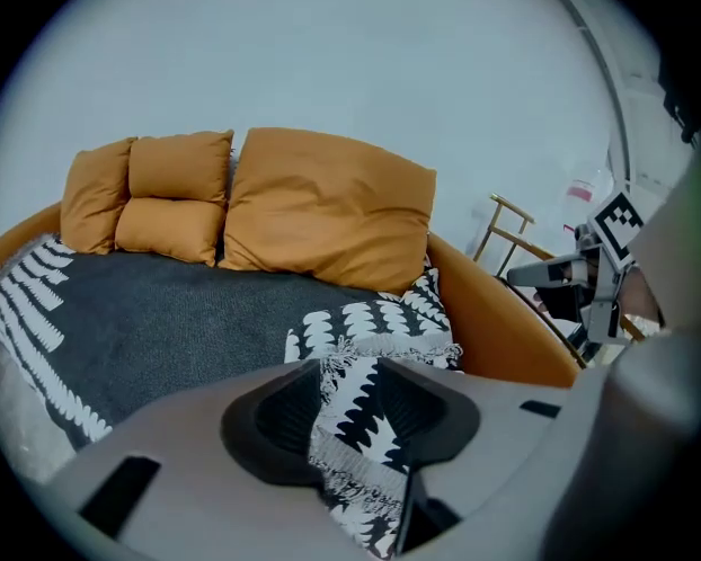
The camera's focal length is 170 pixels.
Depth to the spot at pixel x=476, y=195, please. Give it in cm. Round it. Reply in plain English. The scene depth at the spot at pixel x=476, y=195 is 57 cm.
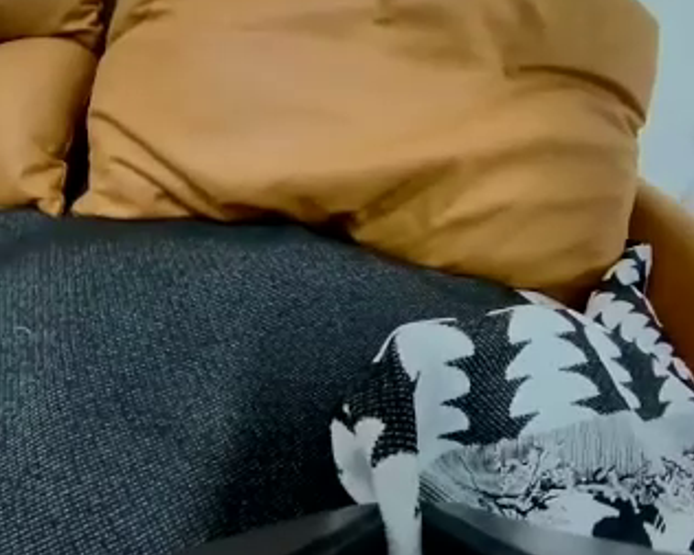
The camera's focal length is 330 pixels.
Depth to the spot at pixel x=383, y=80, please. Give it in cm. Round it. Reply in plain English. The scene depth at the spot at pixel x=383, y=80 is 23 cm.
